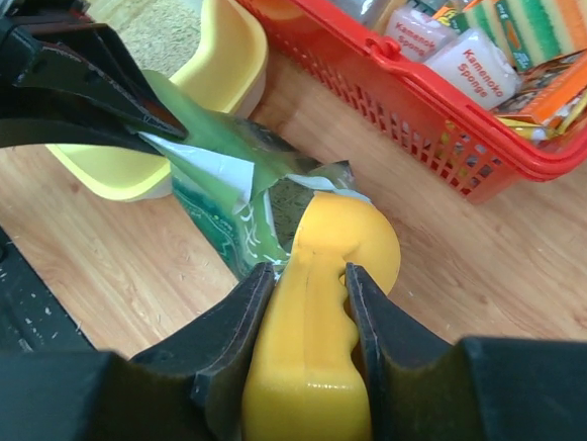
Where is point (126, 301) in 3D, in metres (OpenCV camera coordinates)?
(-0.214, 0.105, 0.562)

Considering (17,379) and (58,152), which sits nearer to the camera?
(17,379)

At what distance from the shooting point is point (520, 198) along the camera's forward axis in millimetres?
488

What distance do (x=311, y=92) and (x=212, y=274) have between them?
0.27 metres

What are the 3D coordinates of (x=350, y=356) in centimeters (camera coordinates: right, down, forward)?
(1.2, 2.8, 8.8)

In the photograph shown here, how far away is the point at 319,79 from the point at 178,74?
0.18m

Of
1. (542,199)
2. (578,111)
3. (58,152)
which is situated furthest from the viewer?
(58,152)

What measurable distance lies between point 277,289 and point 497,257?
1.398 ft

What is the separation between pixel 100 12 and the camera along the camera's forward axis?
66.2 cm

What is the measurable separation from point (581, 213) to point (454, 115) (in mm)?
290

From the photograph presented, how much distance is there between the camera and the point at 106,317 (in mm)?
563

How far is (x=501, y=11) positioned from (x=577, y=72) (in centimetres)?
9.1

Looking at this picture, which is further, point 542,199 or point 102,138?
point 542,199

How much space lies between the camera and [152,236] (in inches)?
22.65

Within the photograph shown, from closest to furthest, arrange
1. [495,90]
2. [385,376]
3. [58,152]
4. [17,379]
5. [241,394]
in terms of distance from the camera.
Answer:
[17,379], [385,376], [241,394], [495,90], [58,152]

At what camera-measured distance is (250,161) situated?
267 millimetres

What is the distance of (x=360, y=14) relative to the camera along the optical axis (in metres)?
0.44

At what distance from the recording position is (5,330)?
0.58 m

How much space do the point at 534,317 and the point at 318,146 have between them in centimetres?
31.9

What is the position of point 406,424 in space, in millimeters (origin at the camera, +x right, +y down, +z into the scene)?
(14, 25, 53)

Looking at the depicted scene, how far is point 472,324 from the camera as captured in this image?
1.542 ft

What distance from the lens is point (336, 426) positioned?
0.254 ft

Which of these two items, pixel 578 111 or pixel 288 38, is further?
pixel 288 38
